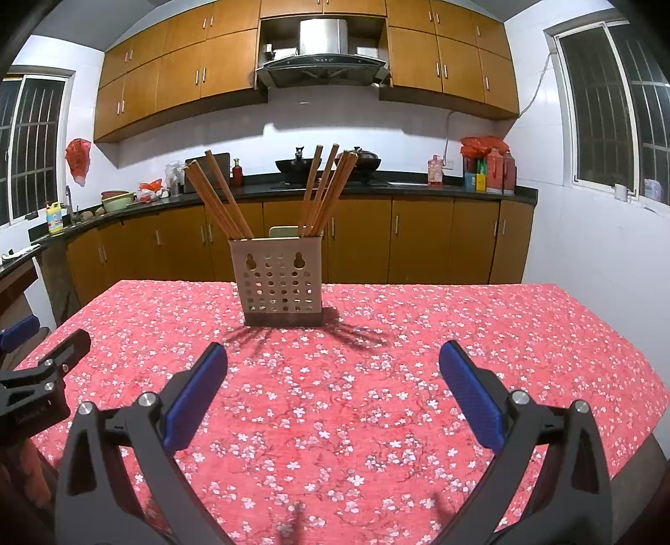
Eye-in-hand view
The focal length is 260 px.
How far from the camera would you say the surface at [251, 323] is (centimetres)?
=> 39.6
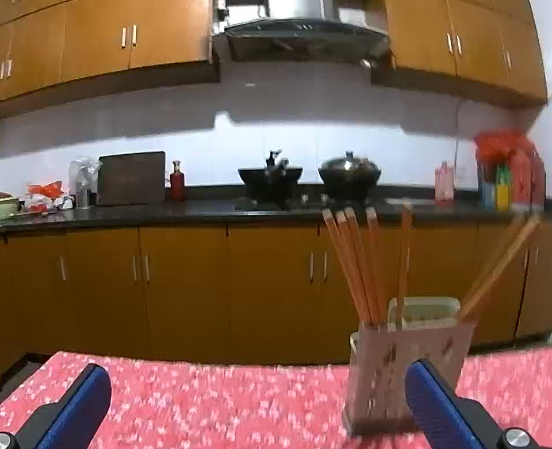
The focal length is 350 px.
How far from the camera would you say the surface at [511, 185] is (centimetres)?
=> 176.9
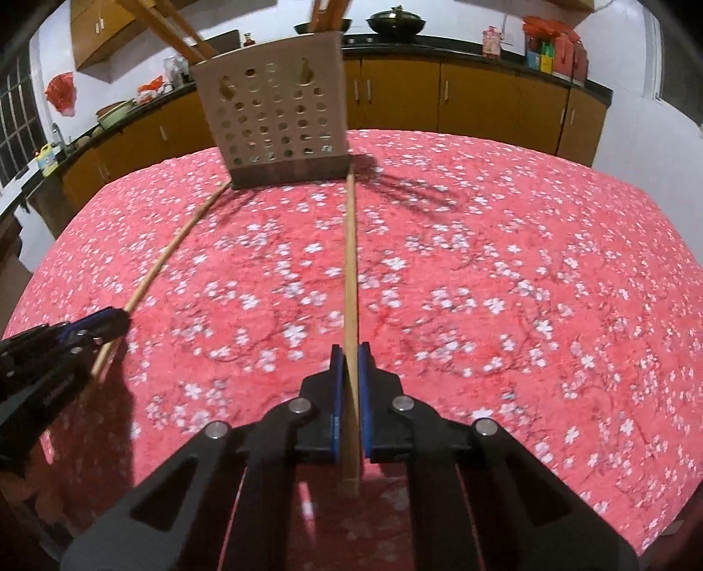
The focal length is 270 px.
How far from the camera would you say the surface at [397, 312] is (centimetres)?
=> 14.6
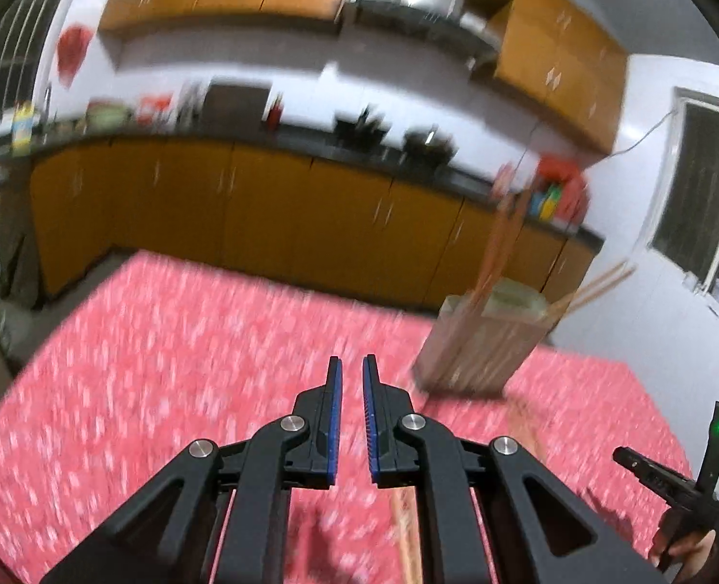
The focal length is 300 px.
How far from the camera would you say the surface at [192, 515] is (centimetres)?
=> 4.0
